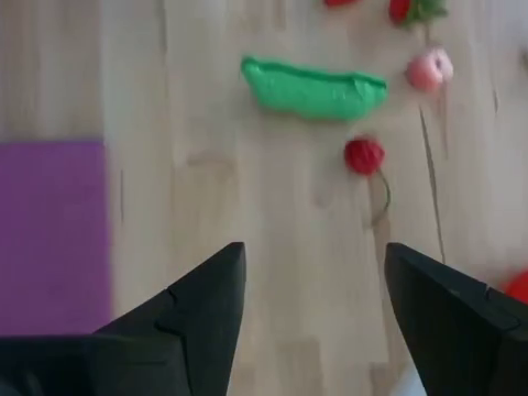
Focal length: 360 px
Moving forward 7 cm along where it's aimed, does the hand stay short of the stemmed red berry seen at (x=364, y=156)? True or false?
=> true
does the tool need to go right to center on the stemmed red berry seen at (x=364, y=156)
True or false?
=> true
